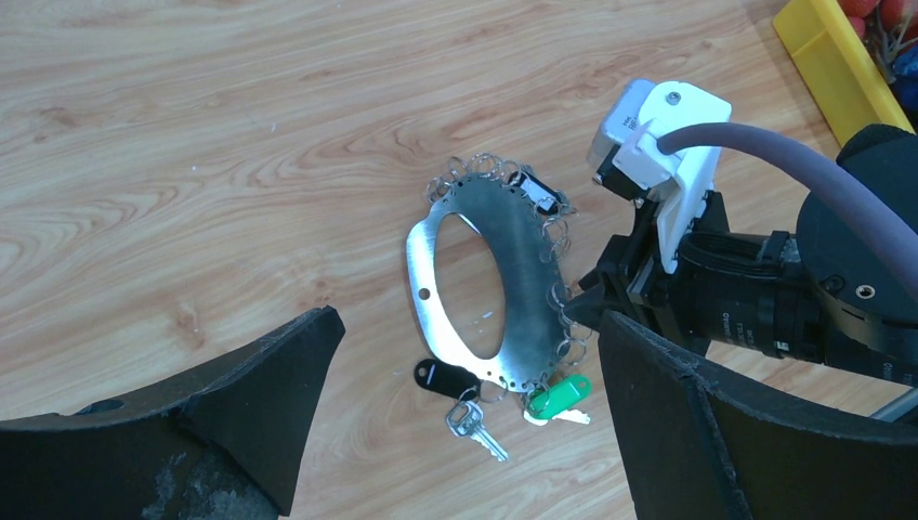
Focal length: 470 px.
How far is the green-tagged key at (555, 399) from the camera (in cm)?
33.5
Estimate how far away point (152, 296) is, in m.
0.32
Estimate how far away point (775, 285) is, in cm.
20.1
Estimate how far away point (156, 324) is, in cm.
31.3
